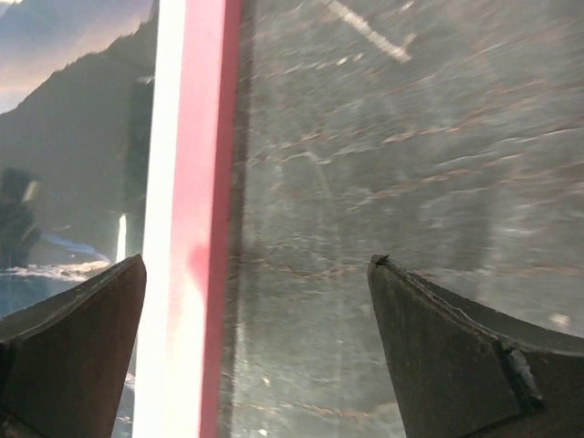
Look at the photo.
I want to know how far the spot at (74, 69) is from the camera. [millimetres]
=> approximately 209 millimetres
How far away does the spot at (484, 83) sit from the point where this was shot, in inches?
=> approximately 6.6 inches
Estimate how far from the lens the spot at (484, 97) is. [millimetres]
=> approximately 167 millimetres
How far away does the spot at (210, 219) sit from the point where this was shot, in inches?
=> approximately 7.3 inches
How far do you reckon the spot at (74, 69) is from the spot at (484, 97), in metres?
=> approximately 0.206 metres
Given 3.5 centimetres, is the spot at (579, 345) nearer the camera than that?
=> no
